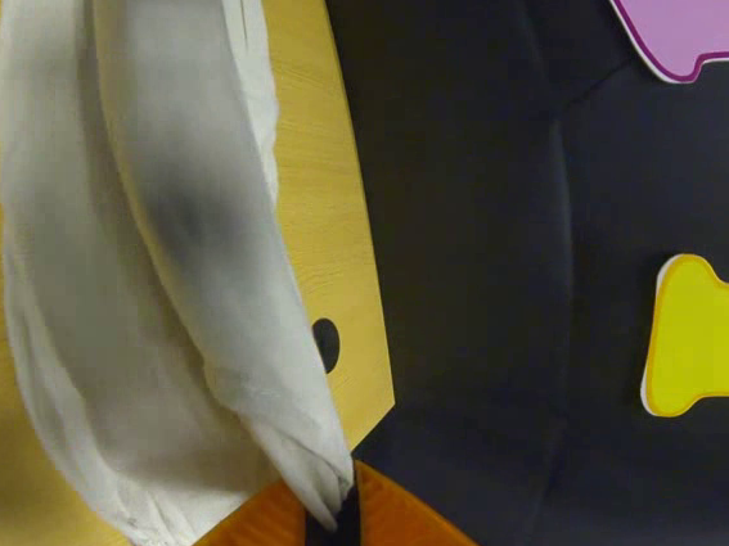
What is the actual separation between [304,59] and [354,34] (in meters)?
0.09

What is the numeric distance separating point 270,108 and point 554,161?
26.0 cm

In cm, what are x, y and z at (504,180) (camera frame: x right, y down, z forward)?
(13.6, -10.1, 37.1)

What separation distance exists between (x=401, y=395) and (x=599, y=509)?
1.010 ft

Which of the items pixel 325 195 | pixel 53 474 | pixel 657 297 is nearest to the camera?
pixel 53 474

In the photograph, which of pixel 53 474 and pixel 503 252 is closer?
pixel 53 474

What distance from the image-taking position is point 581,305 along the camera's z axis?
0.35 m

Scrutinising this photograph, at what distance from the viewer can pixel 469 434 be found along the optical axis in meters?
0.45

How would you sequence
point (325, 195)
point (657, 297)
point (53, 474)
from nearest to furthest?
point (53, 474) < point (657, 297) < point (325, 195)

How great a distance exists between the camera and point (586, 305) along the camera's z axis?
0.34 m

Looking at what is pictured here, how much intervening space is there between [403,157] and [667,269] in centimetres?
30.2

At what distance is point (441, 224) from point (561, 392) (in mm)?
235

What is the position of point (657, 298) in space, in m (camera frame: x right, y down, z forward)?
(0.261, 0.023, 0.297)

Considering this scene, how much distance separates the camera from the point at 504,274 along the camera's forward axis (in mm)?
395

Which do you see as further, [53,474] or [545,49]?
[545,49]

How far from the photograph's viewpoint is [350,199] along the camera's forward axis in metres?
0.47

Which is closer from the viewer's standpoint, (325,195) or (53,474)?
(53,474)

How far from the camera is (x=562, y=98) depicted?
1.020 feet

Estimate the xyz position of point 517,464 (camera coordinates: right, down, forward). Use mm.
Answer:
(184, 249, 409)

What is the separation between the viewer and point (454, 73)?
14.47 inches

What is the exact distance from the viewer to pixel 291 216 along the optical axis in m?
0.36

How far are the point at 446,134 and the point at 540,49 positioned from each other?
14.3cm

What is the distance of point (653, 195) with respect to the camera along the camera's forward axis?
284mm
